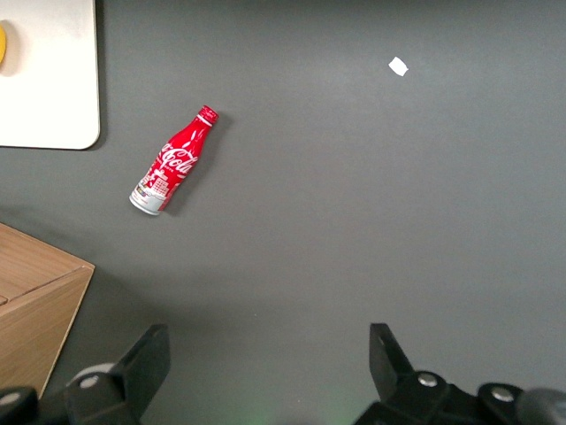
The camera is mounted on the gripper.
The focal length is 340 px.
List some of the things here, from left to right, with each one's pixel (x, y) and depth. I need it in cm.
1. wooden box: [43, 287], 45.1 cm
2. white board: [49, 81], 53.7 cm
3. red coca-cola bottle: [176, 158], 51.2 cm
4. white paper piece: [397, 65], 54.4 cm

